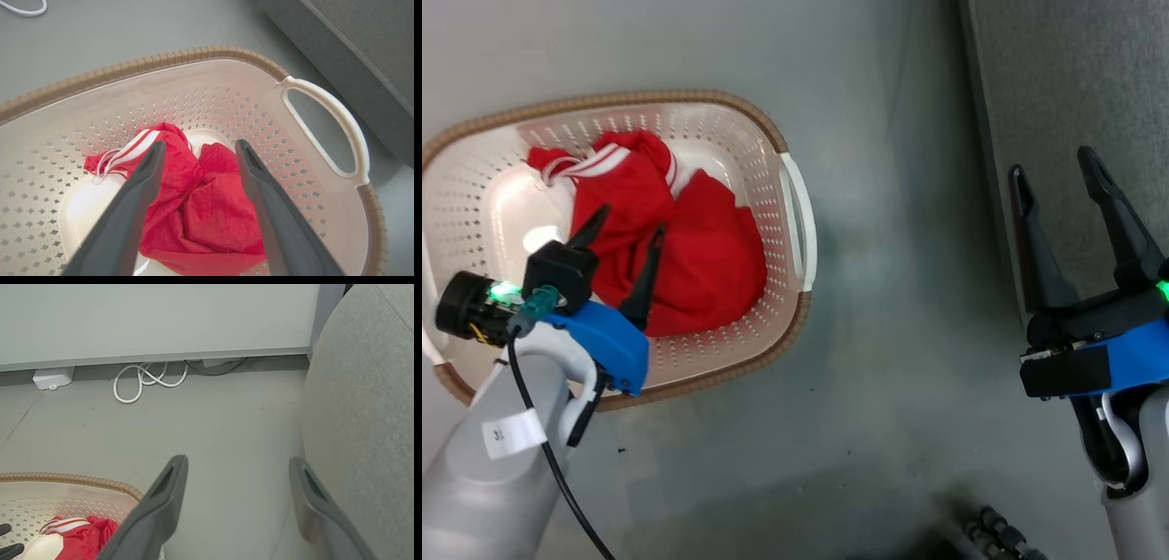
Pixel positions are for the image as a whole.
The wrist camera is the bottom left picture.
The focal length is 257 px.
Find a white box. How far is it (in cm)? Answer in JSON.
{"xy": [53, 378], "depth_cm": 69.1}
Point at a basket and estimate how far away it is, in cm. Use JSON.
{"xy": [43, 479], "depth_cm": 33.5}
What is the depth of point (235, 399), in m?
0.65
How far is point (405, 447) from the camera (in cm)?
15.7
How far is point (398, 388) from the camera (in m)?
0.17
